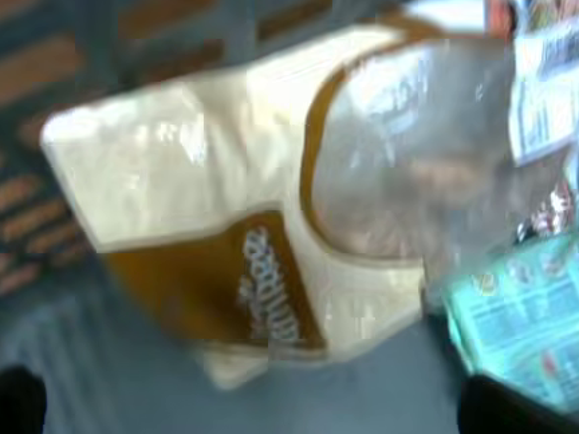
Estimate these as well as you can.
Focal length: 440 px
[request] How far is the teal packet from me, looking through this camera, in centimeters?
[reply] 20.2
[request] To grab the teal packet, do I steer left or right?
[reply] right
